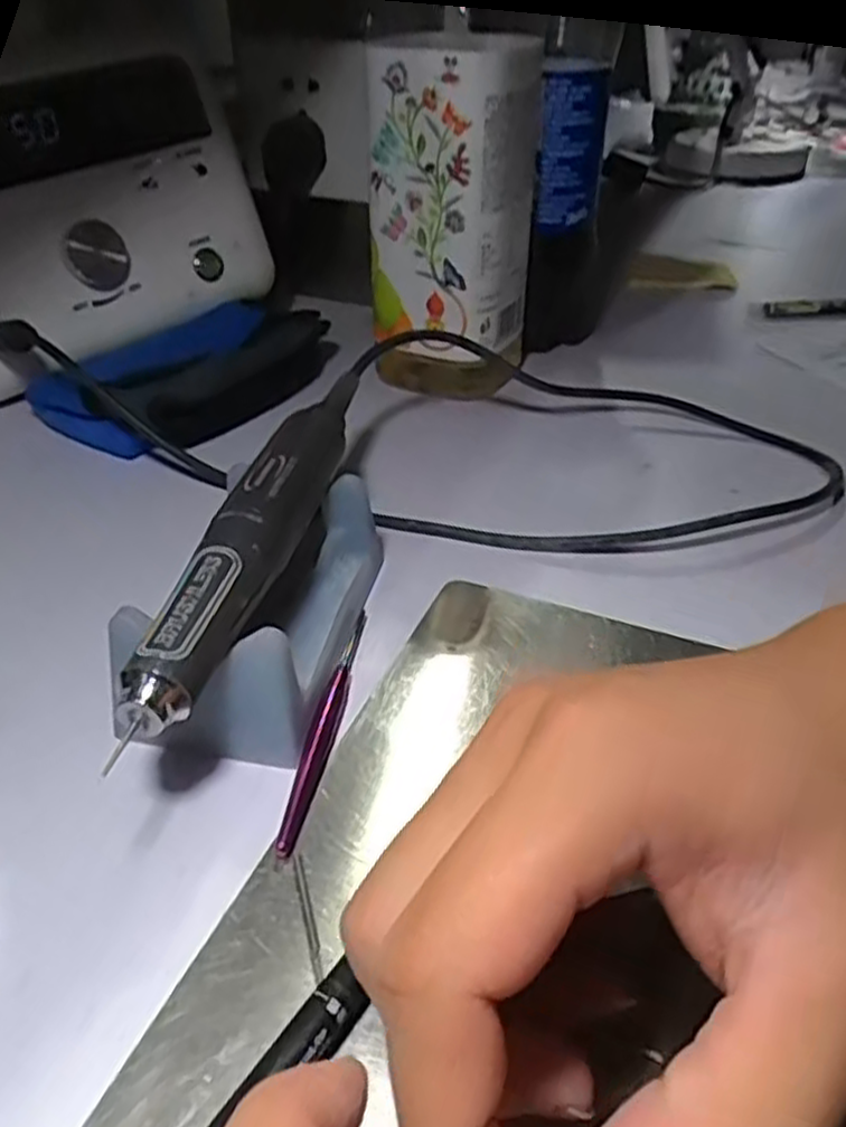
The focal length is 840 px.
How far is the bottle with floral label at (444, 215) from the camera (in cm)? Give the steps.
Opposite edges: (453, 33), (453, 397)
Actual size: about 19.2 cm
Size in the image = 397 - 33 = 364 px
Distance = focal length * actual size / size in the image = 840 * 19.2 / 364 = 44.3 cm
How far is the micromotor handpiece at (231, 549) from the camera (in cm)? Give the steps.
Opposite edges: (356, 373), (104, 772)
Actual size: about 15.5 cm
Size in the image = sqrt((356 - 104)^2 + (772 - 373)^2) = 472 px
Distance = focal length * actual size / size in the image = 840 * 15.5 / 472 = 27.6 cm
